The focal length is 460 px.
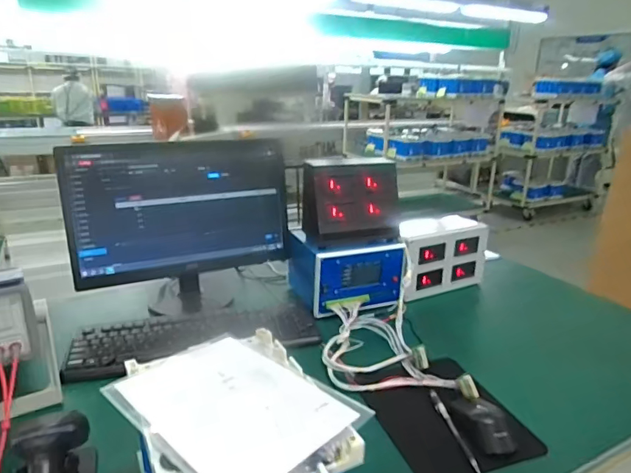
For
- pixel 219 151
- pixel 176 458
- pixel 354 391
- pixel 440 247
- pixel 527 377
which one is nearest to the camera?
pixel 176 458

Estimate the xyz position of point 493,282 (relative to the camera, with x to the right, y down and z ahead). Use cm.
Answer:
(49.1, 12.7, 128.1)

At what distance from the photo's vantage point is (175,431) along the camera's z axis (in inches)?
16.99

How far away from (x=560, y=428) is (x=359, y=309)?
62.7 centimetres

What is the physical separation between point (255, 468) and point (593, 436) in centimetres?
100.3

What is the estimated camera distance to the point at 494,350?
4.076 ft

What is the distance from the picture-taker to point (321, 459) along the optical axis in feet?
1.364

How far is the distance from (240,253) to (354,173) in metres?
0.300

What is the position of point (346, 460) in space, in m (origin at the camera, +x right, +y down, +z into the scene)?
(0.028, 0.204, 0.424)

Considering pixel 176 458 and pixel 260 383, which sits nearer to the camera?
pixel 176 458

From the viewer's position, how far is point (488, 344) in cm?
126.2

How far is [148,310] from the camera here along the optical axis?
0.980m

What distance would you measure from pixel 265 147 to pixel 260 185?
0.269 feet

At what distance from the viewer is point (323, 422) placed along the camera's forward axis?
1.477 feet

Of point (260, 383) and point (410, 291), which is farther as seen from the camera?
point (410, 291)

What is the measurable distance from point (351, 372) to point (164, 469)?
425 mm

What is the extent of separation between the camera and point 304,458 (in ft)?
1.345

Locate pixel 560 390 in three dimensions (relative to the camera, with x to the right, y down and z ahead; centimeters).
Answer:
(58.6, 36.9, 111.4)

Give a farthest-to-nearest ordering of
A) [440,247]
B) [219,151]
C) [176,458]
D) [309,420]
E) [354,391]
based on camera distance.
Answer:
[440,247] > [219,151] > [354,391] > [309,420] > [176,458]

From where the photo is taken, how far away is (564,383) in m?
1.111

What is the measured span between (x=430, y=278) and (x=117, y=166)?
2.278 ft

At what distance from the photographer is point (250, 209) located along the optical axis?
3.251 feet
